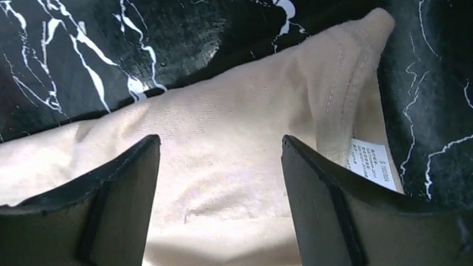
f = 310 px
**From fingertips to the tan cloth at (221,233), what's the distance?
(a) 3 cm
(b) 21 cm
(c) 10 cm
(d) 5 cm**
c

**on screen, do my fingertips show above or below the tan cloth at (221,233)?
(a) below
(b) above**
b

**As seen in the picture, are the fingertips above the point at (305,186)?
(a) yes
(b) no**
a

